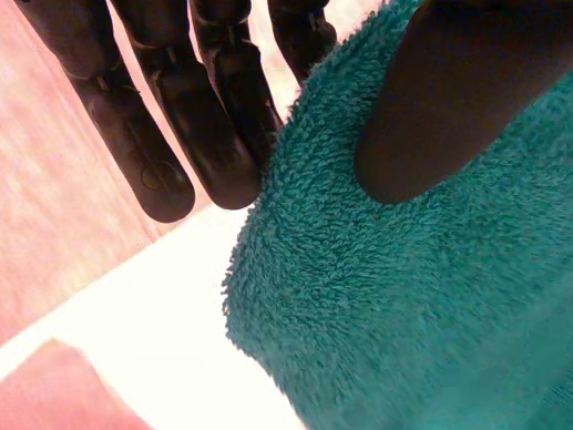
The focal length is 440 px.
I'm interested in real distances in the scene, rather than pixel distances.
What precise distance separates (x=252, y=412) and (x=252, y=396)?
0.013m

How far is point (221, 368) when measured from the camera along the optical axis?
31.7 cm

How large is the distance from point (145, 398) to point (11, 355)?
292 mm

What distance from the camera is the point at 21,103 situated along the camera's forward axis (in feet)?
1.774

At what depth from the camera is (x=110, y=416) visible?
31.8 centimetres

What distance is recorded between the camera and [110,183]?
0.612 m

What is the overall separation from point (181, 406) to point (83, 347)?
19.7cm

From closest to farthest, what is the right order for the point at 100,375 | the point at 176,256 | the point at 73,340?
the point at 100,375 < the point at 73,340 < the point at 176,256

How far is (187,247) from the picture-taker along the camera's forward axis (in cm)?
57.5

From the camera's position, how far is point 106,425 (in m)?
0.310

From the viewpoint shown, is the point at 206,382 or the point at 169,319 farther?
the point at 169,319

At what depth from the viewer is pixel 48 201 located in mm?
568

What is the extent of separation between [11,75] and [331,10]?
0.557 m

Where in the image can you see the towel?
(449, 309)

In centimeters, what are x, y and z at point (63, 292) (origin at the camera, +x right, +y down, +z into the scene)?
(-30.3, 10.5, 58.8)

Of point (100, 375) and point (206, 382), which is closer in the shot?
point (206, 382)

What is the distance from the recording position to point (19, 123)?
1.775ft

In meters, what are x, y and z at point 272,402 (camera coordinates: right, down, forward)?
(-0.009, 0.116, 0.268)
